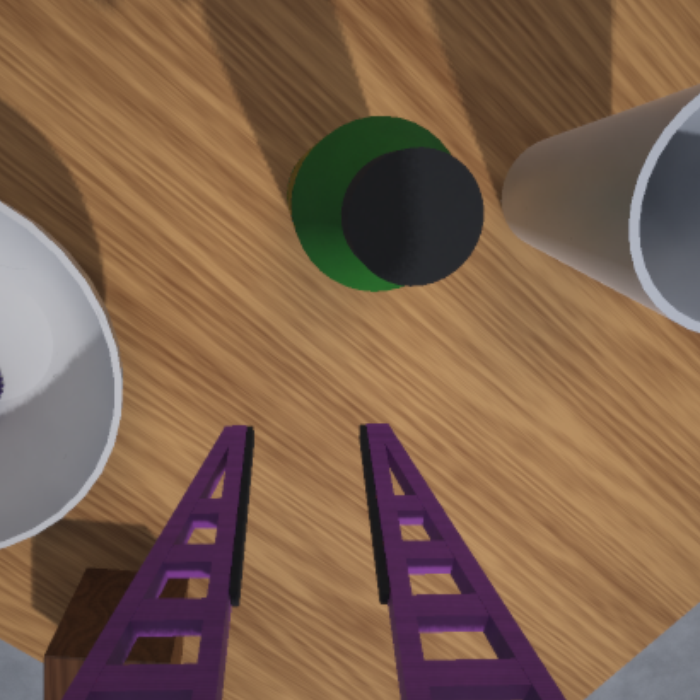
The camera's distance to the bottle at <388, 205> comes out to 11.2 cm.
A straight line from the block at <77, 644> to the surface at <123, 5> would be 29.5 cm long.
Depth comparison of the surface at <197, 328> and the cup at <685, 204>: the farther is the surface at <197, 328>.
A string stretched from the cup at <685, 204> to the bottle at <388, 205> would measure 17.0 cm.
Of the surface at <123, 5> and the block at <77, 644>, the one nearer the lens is the surface at <123, 5>.
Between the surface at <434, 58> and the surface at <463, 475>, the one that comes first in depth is the surface at <434, 58>.
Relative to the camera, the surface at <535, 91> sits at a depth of 24.6 cm.
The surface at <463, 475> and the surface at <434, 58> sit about 21.8 cm from each other.
